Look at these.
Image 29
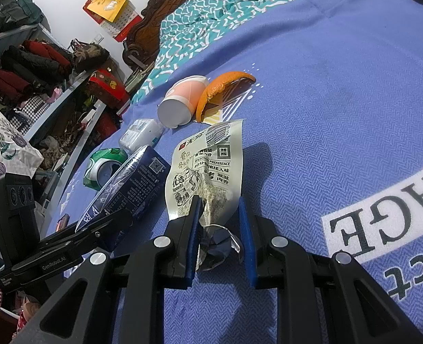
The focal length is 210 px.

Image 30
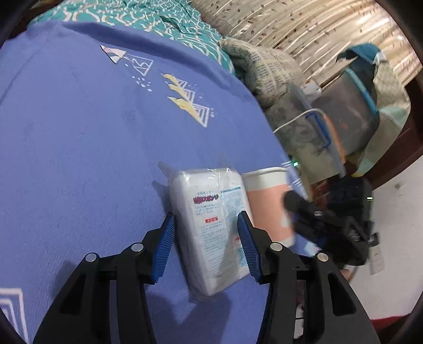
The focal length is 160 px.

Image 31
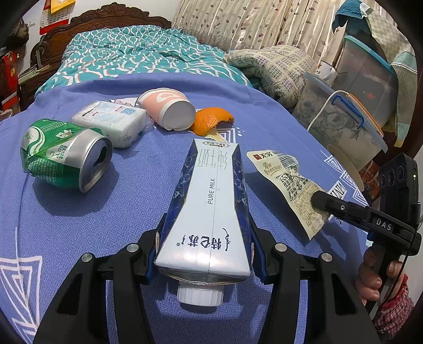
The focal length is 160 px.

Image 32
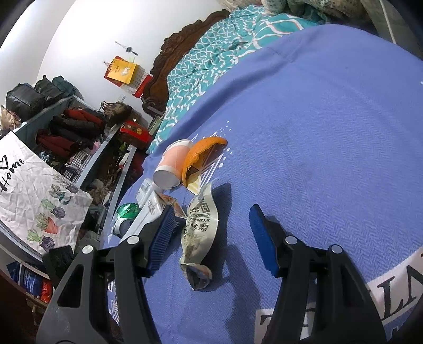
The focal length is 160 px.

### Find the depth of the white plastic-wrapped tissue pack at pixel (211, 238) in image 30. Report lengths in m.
0.11

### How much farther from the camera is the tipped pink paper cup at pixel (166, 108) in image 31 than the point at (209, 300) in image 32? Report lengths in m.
0.08

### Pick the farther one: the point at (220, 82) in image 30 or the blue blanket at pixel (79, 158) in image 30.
point at (220, 82) in image 30

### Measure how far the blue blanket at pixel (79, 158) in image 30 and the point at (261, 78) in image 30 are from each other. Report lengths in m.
0.72

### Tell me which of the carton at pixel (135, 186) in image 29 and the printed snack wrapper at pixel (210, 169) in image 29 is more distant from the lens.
carton

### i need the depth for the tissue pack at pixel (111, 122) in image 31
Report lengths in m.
0.16

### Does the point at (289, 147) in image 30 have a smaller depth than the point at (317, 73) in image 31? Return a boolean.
False

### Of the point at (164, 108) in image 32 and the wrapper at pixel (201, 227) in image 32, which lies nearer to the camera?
wrapper at pixel (201, 227) in image 32

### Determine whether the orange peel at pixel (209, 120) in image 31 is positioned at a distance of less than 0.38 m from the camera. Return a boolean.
True

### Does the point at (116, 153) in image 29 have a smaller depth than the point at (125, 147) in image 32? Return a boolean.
True

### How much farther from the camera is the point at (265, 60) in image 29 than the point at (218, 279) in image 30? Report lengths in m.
0.18

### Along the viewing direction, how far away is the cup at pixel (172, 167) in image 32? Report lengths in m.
0.28

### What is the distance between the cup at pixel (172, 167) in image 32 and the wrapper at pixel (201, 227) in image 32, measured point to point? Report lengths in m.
0.15

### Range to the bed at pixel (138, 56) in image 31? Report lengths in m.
0.65

